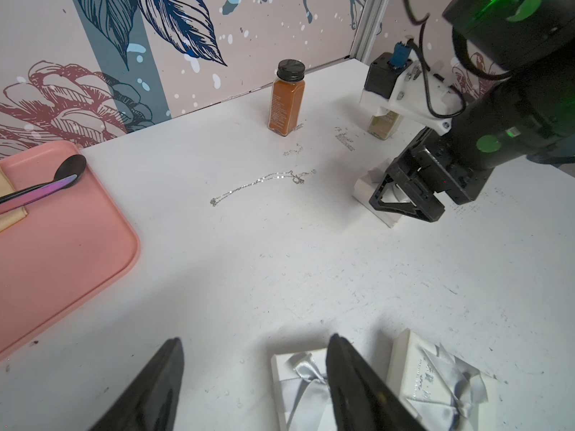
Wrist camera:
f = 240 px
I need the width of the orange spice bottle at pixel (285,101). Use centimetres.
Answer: 5.1 cm
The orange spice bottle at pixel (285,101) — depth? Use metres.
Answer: 0.394 m
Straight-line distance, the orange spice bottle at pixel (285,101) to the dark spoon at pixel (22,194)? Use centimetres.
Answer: 39.4 cm
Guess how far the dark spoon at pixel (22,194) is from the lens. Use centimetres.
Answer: 32.1 cm
